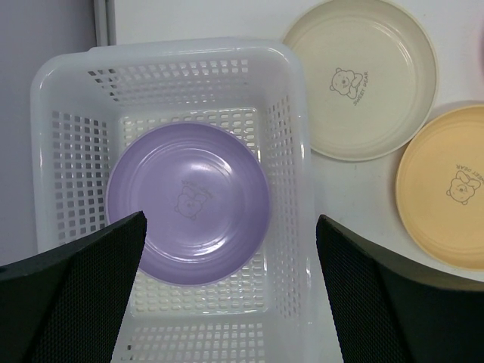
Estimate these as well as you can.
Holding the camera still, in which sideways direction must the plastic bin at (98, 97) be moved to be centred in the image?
right
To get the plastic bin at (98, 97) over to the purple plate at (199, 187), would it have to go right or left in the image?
right
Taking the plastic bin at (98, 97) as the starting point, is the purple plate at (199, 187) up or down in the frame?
down
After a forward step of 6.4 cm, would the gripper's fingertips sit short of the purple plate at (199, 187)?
yes
